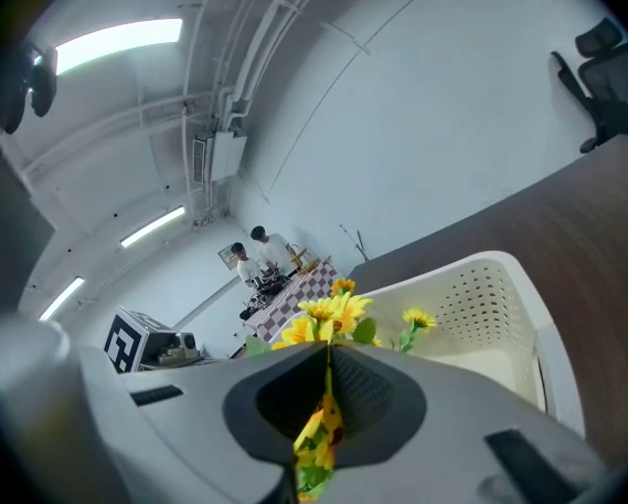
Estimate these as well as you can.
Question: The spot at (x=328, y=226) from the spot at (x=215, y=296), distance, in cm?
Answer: around 299.6 cm

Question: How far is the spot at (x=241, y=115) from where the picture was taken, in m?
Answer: around 1.585 m

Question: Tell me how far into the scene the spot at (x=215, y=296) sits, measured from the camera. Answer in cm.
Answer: around 342.0 cm

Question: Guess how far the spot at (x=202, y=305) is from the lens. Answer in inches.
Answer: around 126.9 in

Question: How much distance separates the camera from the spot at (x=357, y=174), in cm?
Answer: around 159.7 cm

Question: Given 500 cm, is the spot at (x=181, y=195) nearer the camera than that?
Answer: yes

